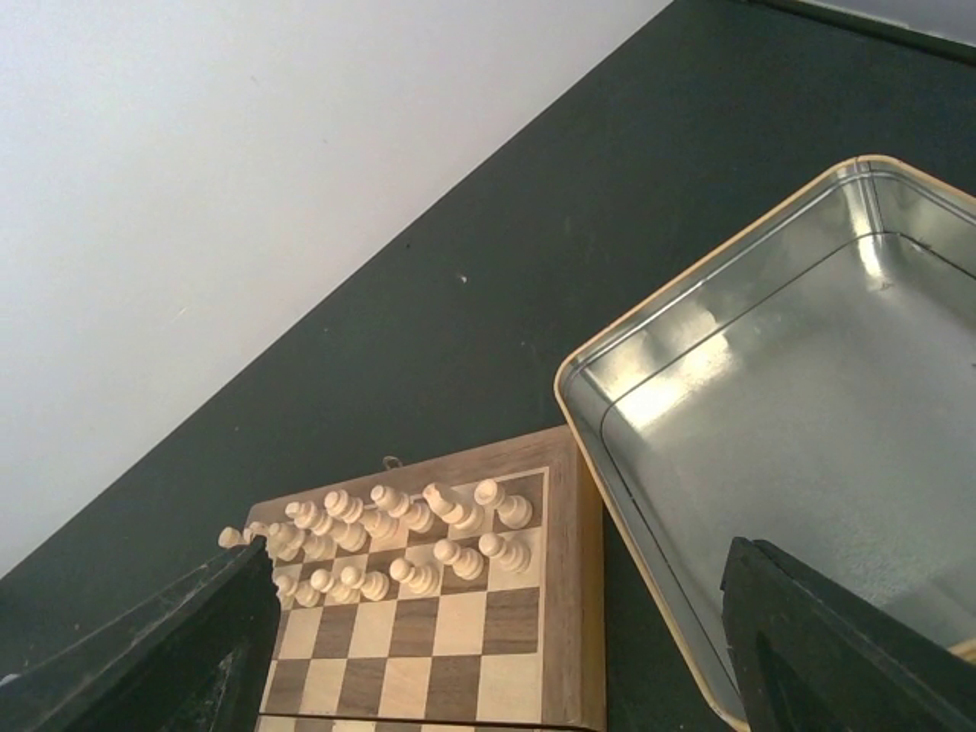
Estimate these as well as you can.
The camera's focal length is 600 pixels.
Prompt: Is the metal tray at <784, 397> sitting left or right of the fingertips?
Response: Right

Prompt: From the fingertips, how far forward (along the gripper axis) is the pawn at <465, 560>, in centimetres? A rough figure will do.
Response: About 16 centimetres

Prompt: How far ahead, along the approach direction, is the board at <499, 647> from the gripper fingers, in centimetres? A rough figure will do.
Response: About 12 centimetres

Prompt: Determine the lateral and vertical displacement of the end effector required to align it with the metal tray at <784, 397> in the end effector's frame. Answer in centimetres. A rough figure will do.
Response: Right by 14 centimetres, down by 7 centimetres

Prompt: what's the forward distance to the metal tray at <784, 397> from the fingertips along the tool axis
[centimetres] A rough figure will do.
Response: About 18 centimetres

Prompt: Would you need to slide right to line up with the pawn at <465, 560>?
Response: No

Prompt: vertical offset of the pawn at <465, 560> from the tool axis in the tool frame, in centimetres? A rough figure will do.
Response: Down by 15 centimetres

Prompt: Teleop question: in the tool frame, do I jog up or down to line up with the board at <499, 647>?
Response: Down

